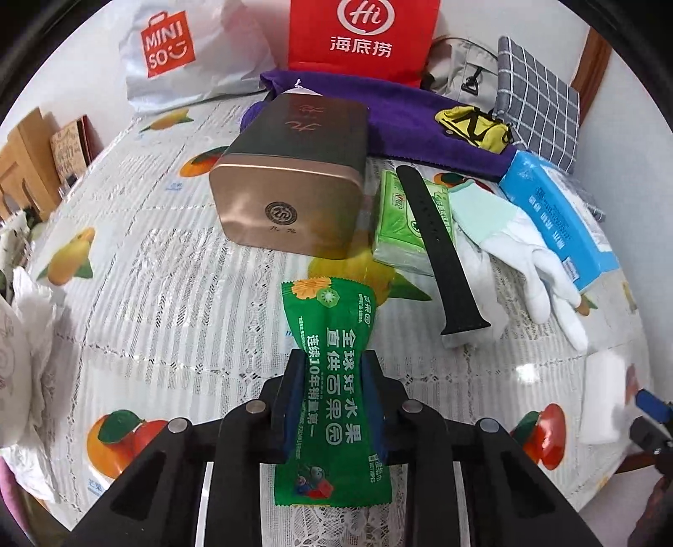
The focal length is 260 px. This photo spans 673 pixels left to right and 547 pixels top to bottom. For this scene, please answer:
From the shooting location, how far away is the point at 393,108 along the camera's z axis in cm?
30.7

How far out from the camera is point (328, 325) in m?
0.129

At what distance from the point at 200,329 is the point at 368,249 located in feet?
0.378

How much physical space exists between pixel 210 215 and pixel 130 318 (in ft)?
0.304

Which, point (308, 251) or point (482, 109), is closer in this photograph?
point (308, 251)

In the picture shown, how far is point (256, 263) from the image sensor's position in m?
0.155

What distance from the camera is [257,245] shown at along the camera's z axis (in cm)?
15.9

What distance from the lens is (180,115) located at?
25.6cm

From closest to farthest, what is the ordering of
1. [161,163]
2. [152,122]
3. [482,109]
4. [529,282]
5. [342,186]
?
1. [342,186]
2. [529,282]
3. [161,163]
4. [152,122]
5. [482,109]

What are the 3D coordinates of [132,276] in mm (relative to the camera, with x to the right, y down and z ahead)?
(-137, -11, 138)

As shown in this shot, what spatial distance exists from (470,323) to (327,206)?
0.099 meters

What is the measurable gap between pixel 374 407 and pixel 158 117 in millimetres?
452

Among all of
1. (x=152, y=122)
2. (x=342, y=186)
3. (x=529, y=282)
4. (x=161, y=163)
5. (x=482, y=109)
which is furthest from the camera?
(x=482, y=109)

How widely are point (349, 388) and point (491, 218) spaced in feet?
0.603

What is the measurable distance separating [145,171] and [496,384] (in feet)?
1.158

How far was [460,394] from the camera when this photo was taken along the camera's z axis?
12.7 centimetres

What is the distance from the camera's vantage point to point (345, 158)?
0.378 ft

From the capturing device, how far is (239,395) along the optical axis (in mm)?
115

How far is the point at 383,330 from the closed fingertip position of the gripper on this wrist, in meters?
0.034

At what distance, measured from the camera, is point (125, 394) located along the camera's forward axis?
0.335 ft

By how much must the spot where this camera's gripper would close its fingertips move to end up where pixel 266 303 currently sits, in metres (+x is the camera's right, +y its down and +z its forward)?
(-0.037, -0.029, 0.010)

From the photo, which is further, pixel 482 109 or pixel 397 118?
pixel 482 109

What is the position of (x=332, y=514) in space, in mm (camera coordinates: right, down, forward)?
(0, 107, 90)

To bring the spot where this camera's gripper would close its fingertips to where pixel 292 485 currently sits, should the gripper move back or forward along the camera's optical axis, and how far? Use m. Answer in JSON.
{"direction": "back", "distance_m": 0.039}

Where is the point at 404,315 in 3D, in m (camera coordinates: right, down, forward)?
(0.042, 0.014, 0.147)

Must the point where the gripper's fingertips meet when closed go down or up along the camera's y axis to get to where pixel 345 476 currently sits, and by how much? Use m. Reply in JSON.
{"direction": "down", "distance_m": 0.047}
